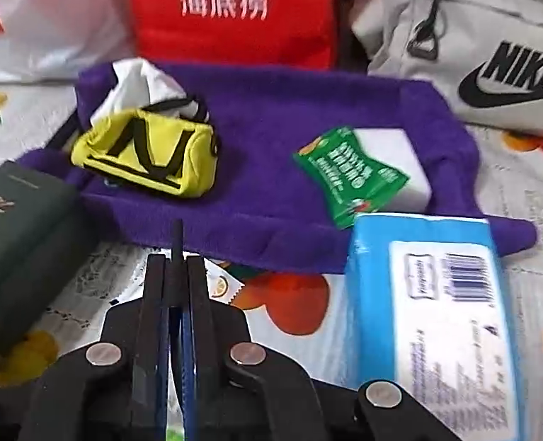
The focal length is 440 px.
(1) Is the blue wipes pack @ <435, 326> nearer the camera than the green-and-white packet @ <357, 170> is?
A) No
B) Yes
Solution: B
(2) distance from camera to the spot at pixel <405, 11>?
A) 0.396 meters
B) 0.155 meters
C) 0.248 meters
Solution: A
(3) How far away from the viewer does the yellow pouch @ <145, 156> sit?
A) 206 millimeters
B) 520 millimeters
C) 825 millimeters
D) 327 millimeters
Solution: D
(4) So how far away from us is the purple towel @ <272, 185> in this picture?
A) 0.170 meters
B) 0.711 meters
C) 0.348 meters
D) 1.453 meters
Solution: C
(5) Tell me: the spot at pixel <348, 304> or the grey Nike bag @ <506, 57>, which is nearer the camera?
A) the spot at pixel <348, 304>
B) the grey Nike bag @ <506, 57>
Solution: A
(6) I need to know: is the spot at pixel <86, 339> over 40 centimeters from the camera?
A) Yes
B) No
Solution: B
